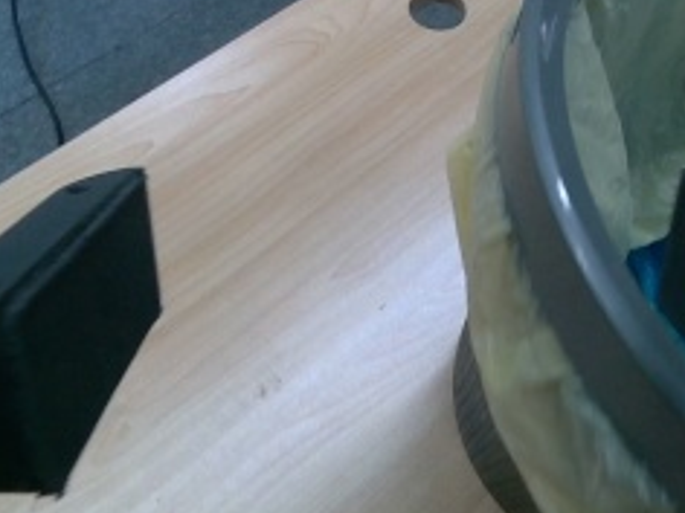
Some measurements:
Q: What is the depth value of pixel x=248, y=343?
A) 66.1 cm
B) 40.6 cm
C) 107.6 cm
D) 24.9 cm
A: B
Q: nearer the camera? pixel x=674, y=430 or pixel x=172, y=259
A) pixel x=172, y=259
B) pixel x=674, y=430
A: B
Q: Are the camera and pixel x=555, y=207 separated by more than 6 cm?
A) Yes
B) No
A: A
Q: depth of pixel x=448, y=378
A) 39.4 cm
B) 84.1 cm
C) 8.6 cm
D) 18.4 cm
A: A
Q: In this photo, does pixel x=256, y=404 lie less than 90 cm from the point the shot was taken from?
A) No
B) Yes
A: B
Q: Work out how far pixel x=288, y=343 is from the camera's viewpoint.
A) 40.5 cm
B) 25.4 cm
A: A
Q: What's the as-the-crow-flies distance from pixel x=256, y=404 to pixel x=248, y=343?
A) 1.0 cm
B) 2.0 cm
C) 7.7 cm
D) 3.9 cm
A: D
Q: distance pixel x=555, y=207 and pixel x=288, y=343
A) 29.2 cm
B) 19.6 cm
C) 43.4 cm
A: A
